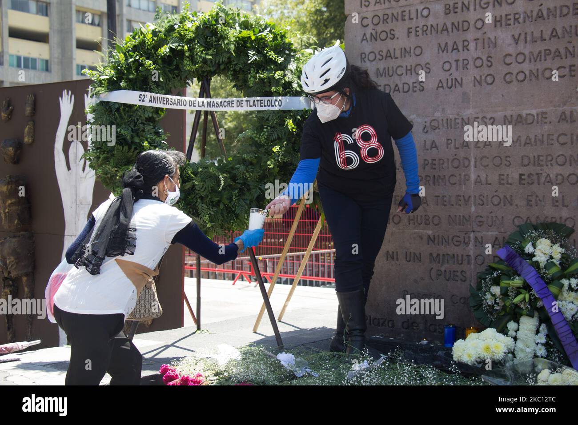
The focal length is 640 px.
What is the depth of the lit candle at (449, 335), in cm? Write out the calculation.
Edges: (450, 324), (449, 348)
Actual span ≈ 19.2 cm
Apparent span = √((450 - 449)² + (348 - 324)²) = 24 px
Distance = focal length · actual span / apparent span = 640 · 19.2 / 24 = 512.0 cm
